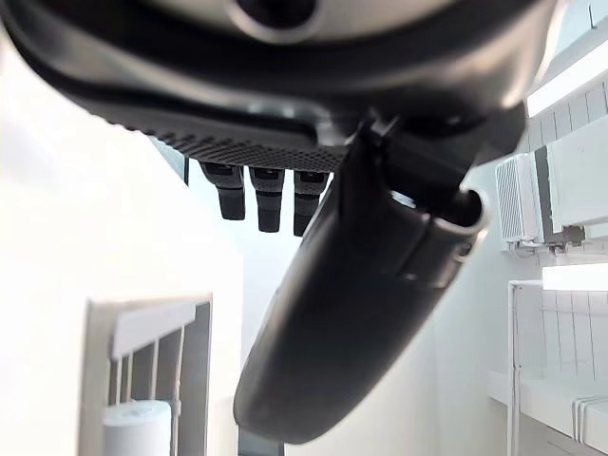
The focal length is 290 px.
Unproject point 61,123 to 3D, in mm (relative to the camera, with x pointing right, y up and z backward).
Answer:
(-188, 85, -210)

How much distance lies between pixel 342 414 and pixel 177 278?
0.422 metres

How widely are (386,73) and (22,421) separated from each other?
24.9 cm

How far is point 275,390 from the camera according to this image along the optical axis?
0.254ft

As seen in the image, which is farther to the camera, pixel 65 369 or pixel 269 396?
pixel 65 369

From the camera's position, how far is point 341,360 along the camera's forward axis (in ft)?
0.227

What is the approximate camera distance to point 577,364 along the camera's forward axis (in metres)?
1.904

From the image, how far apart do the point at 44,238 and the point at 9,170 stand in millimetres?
47

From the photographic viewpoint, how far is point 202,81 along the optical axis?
45 millimetres

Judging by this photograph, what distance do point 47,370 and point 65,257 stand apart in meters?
0.076

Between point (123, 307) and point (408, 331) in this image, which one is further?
point (123, 307)

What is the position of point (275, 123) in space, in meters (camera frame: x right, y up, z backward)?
(-0.008, 0.022, -0.053)

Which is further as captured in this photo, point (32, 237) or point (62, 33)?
point (32, 237)

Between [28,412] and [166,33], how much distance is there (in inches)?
9.13

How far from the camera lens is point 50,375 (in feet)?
0.606

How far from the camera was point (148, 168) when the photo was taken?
14.31 inches

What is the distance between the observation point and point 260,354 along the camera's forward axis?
0.078m

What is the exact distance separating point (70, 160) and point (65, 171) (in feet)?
0.041

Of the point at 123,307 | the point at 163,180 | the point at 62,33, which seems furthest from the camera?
the point at 163,180

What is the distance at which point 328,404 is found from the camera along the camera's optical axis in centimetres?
7.6

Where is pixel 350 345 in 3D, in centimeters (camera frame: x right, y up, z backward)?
(0.8, -2.5, -6.7)

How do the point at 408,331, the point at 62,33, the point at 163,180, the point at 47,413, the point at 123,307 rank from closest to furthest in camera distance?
the point at 62,33 < the point at 408,331 < the point at 47,413 < the point at 123,307 < the point at 163,180

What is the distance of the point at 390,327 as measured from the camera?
0.209 ft
